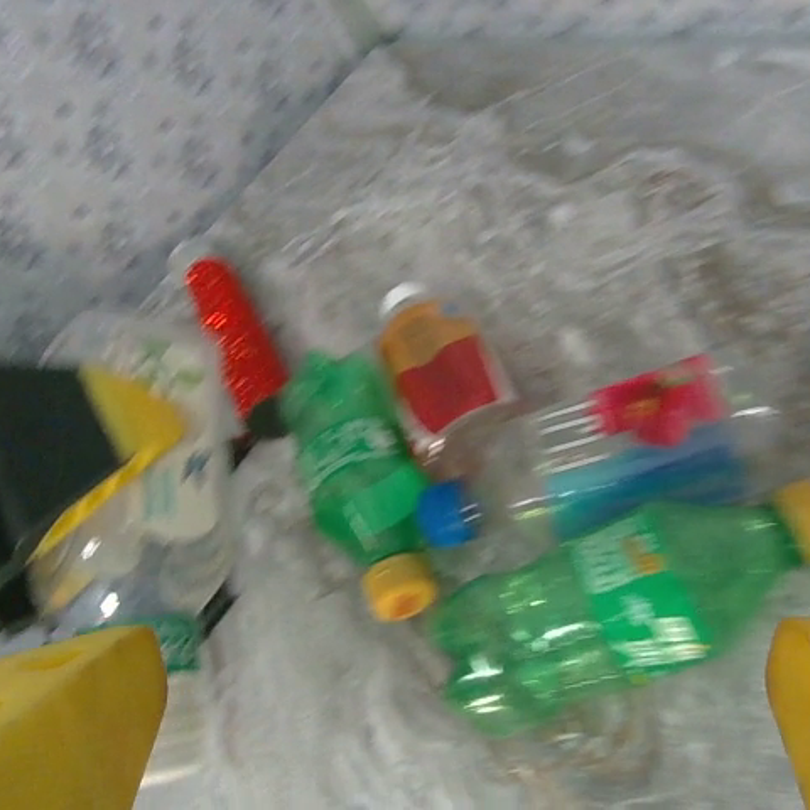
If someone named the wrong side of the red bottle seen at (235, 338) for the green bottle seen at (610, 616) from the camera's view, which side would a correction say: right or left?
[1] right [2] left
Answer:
[1]
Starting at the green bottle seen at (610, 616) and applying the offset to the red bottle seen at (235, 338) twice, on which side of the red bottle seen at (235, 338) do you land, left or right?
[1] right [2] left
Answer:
[2]
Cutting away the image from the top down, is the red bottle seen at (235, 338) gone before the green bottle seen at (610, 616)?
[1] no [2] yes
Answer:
[2]
